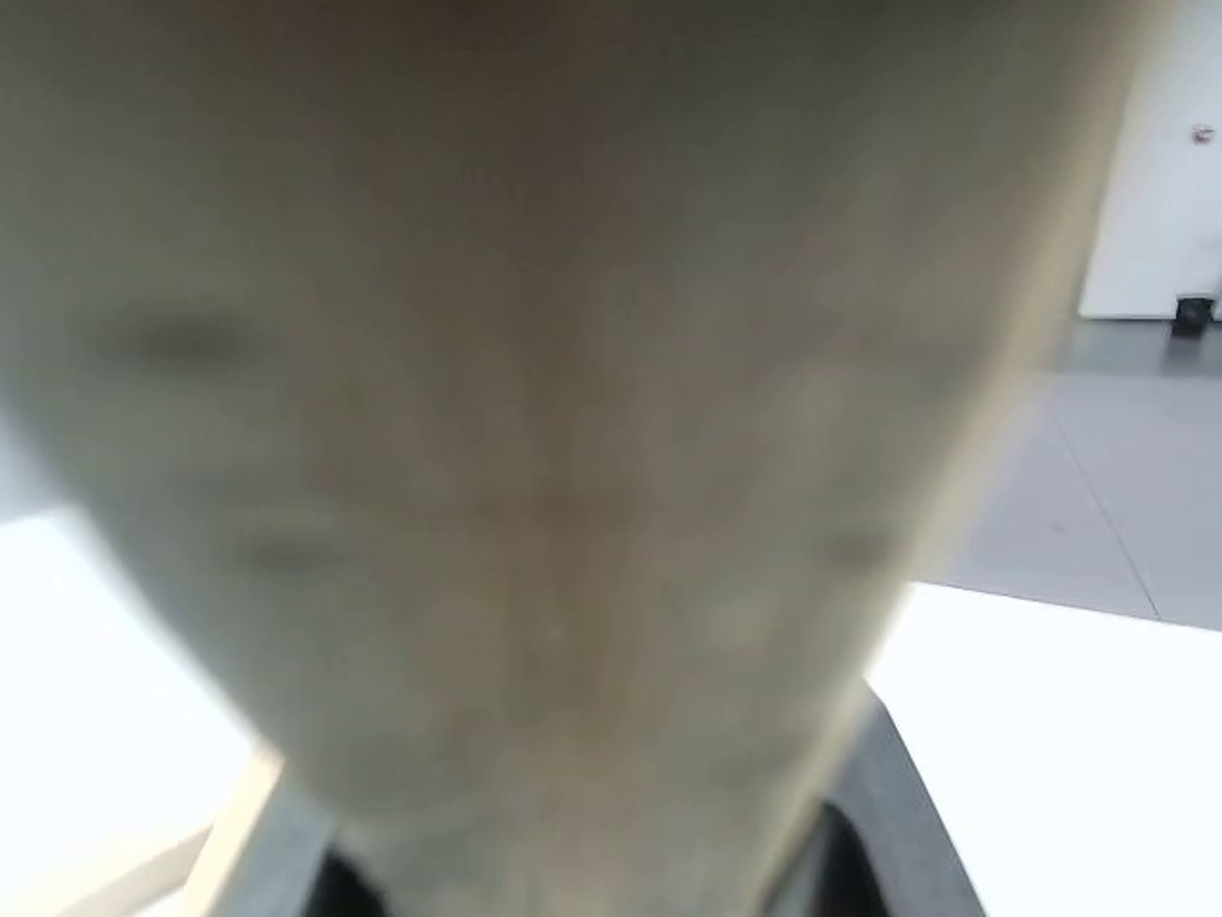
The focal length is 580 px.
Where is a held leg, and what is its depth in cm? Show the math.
Location: (552, 438)
Edge pixels: (44, 458), (976, 458)
Span in the image = 976 - 44 = 932 px
Real span ~ 7.3 cm
Distance from the camera = focal length * real span / span in the image = 580 * 7.3 / 932 = 4.5 cm
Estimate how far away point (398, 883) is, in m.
0.058
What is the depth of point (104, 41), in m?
0.033
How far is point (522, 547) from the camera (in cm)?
4.6
